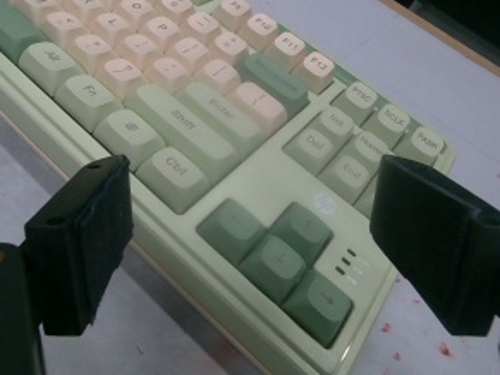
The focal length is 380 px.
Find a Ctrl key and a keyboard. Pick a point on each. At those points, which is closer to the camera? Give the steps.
Ctrl key: at (169, 172), depth: about 13.3 cm
Keyboard: at (128, 61), depth: about 16.8 cm
Depths: 13.3 < 16.8
Closer: Ctrl key
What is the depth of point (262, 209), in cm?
14.2
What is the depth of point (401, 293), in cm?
16.8
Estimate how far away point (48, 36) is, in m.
0.16
